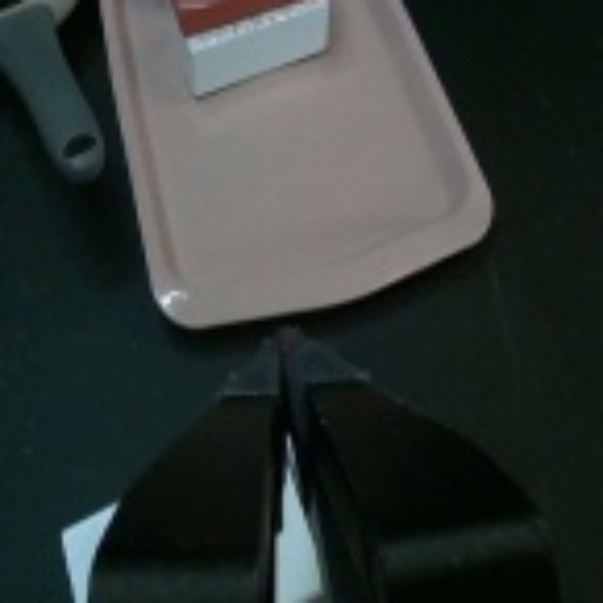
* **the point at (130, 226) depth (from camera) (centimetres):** 26.8
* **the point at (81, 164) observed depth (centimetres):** 23.5
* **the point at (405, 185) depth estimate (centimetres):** 28.6
